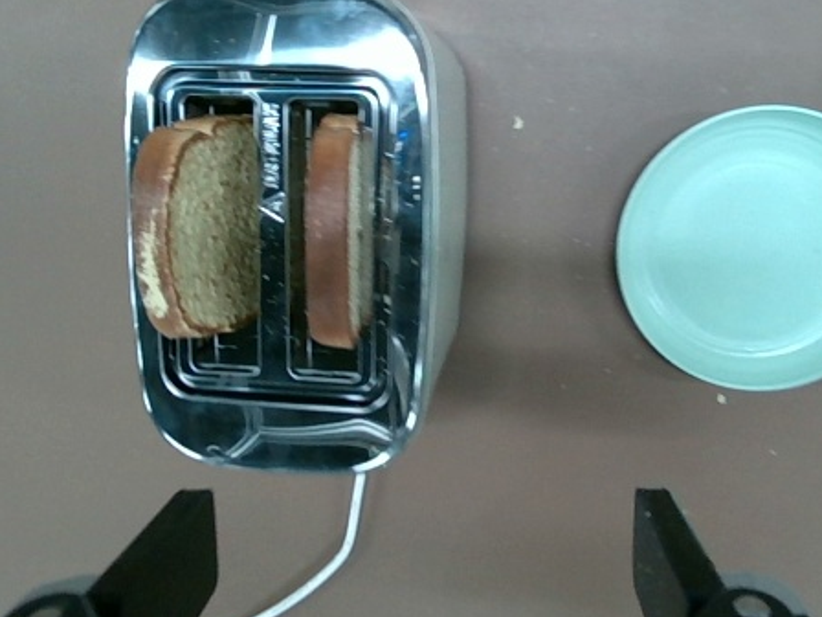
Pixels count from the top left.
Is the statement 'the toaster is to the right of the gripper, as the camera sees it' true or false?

False.

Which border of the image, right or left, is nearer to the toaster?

Left.

